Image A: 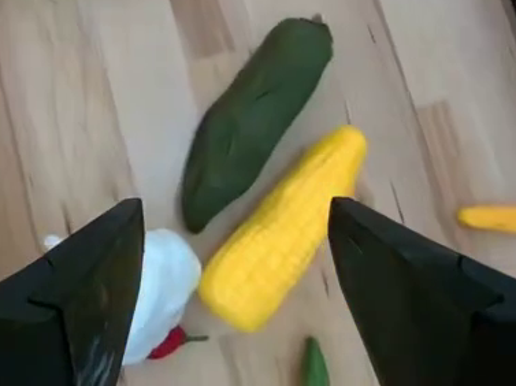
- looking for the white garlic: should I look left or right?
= left
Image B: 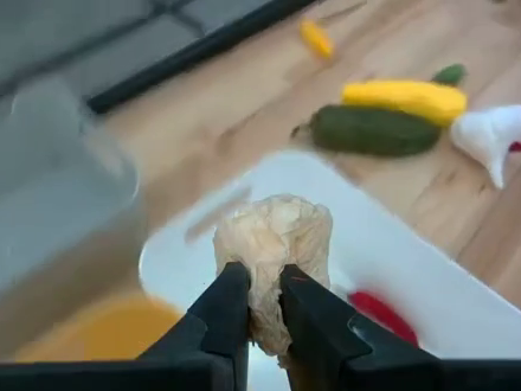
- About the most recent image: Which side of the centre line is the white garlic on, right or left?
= right
